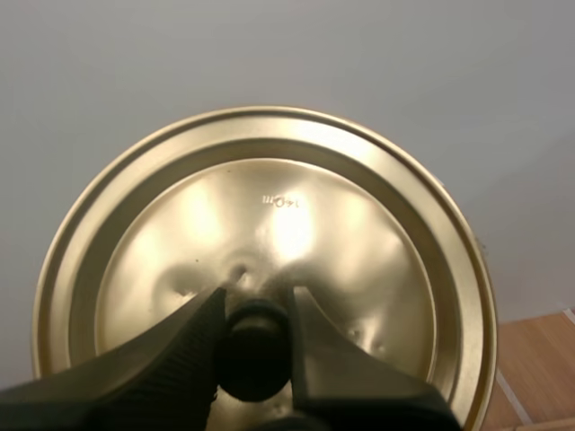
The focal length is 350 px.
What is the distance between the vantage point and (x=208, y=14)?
250 millimetres

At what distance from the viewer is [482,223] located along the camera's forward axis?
419 mm

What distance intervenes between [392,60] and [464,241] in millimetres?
205

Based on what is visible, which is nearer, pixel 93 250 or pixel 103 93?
pixel 93 250

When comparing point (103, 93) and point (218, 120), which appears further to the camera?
point (103, 93)

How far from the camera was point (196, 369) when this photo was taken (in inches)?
3.70

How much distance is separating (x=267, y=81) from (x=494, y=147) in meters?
0.240

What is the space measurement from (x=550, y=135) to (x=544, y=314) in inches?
14.29

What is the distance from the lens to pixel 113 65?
0.261 m

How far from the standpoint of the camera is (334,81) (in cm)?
29.1

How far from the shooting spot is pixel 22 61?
25.3cm

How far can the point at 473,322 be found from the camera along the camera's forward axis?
0.133m

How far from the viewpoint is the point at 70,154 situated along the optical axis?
0.978 feet

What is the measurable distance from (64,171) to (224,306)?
10.43 inches

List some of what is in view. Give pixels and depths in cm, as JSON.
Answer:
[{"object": "round gold-coloured metal lid", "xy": [296, 224], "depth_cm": 13.9}, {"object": "small round black knob", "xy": [254, 360], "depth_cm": 10.9}]

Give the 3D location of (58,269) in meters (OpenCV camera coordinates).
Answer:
(-0.090, 0.021, 0.133)

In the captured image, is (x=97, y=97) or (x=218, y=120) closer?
(x=218, y=120)

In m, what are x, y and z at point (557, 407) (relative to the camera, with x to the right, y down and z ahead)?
(0.354, 0.259, 0.466)
